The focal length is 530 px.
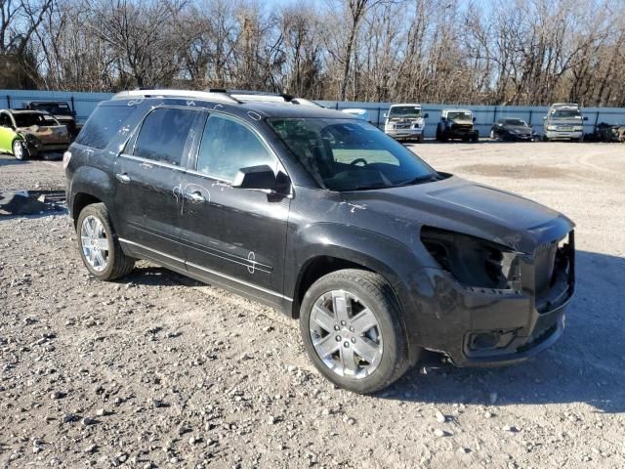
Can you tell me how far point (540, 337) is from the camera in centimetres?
342

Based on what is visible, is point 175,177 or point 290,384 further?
point 175,177

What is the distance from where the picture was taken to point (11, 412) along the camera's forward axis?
310 cm

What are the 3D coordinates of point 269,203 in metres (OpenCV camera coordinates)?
(-0.31, -0.22, 3.72)

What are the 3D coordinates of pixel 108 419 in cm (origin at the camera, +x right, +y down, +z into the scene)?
(-118, 108, 307)

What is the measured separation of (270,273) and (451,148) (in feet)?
78.3

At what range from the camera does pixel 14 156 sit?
1658 centimetres

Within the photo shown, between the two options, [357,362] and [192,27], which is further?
[192,27]

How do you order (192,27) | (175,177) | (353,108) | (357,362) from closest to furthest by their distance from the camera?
(357,362), (175,177), (353,108), (192,27)

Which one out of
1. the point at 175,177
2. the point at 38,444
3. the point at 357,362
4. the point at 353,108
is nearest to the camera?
the point at 38,444

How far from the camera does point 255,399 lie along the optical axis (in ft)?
10.9

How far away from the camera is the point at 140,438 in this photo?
290cm

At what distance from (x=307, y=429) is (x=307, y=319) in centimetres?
75

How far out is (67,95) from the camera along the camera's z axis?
93.1 ft

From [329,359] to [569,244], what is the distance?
1.98 meters

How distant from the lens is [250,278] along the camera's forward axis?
12.8ft

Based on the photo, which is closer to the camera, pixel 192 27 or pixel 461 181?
pixel 461 181

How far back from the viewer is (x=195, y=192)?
415 centimetres

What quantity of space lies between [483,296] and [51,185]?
34.1 feet

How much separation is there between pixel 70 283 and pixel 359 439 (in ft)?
11.7

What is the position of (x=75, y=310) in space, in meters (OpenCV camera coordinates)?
(-2.06, 0.66, 4.60)

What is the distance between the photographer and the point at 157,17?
35.7 metres

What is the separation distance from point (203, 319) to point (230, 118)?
66.3 inches
